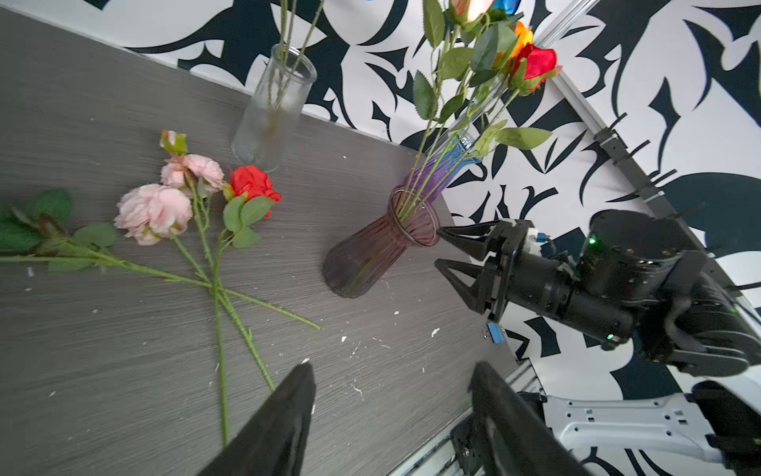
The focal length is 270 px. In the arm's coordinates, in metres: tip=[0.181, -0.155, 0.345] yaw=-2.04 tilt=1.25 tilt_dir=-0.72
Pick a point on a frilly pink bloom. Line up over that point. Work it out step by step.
Frilly pink bloom: pixel (154, 215)
Where the gripper would land: (208, 440)
Gap right in the picture ≈ -0.147 m
Gap up in the picture ≈ 0.204 m
Picture right, in the arm's axes = (cos(yaw), sin(yaw)) = (cos(-2.04), sin(-2.04)) = (-0.452, -0.892)
Picture up, in the arm's axes = (-sin(yaw), cos(yaw)) = (0.892, -0.452)
Move = gap right × picture right + gap up × picture up = -0.147 × (-0.452, -0.892) + 0.204 × (0.892, -0.452) = (0.248, 0.039) m
New position = tip + move = (0.181, -0.155) + (0.248, 0.039) = (0.429, -0.116) m
Distance to move = √(0.248² + 0.039²) = 0.251 m
Already lined up (within 0.02 m)? 0.251 ≥ 0.02, so no
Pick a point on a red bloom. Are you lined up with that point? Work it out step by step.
Red bloom: pixel (249, 181)
Where the gripper would land: (208, 440)
Gap right in the picture ≈ -0.069 m (measured in the arm's xy plane; from this camera angle, the point appears right of the landing spot)
Gap up in the picture ≈ 0.305 m
Picture right, in the arm's axes = (cos(yaw), sin(yaw)) = (cos(-2.04), sin(-2.04)) = (-0.452, -0.892)
Picture up, in the arm's axes = (-sin(yaw), cos(yaw)) = (0.892, -0.452)
Move = gap right × picture right + gap up × picture up = -0.069 × (-0.452, -0.892) + 0.305 × (0.892, -0.452) = (0.303, -0.076) m
New position = tip + move = (0.181, -0.155) + (0.303, -0.076) = (0.484, -0.231) m
Distance to move = √(0.303² + (-0.076)²) = 0.312 m
Lined up (within 0.02 m)? 0.312 ≥ 0.02, so no
